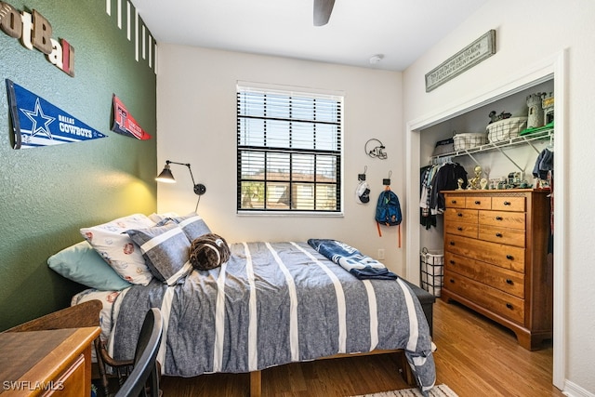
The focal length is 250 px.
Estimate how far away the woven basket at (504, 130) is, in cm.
239.5
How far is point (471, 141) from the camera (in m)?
2.82
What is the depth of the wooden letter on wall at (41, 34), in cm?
117.4
